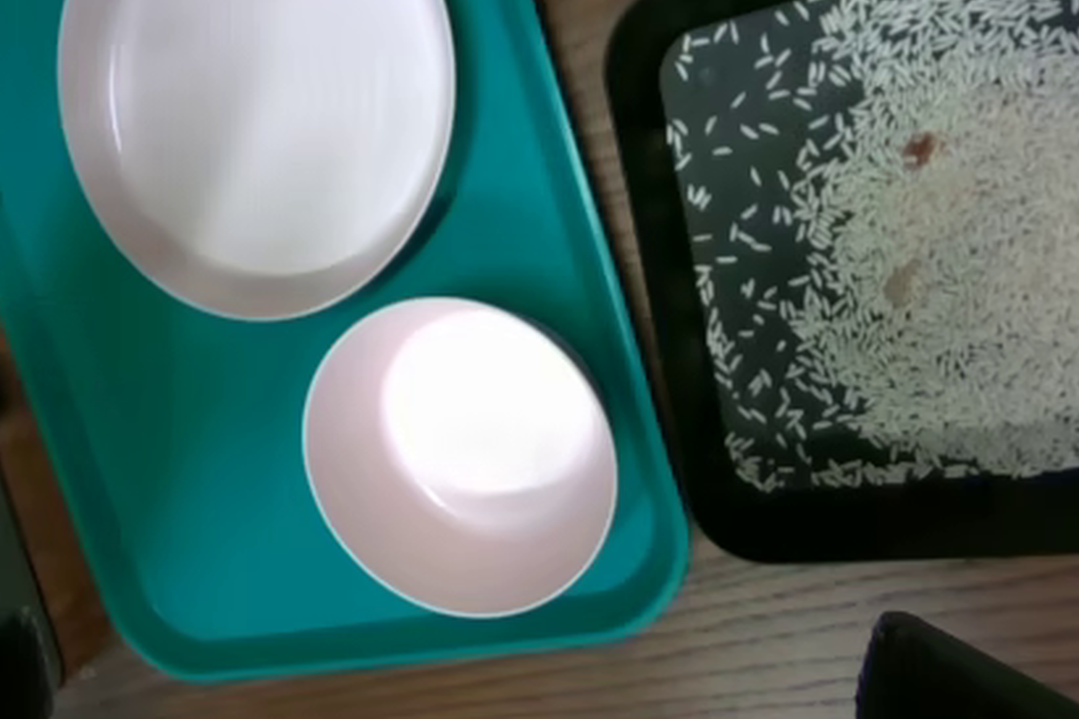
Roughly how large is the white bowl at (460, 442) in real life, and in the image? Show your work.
True size: about 12.5 cm
Edge pixels: (460, 300), (460, 615)
Size in pixels = 615 - 300 = 315 px
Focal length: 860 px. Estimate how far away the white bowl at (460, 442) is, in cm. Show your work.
Distance from the camera = focal length * true size / size in pixels = 860 * 12.5 / 315 = 34.1 cm
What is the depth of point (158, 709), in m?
0.466
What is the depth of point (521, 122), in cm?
31.6
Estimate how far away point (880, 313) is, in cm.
28.2
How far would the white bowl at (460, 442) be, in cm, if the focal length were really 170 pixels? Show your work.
Distance from the camera = focal length * true size / size in pixels = 170 * 12.5 / 315 = 6.7 cm
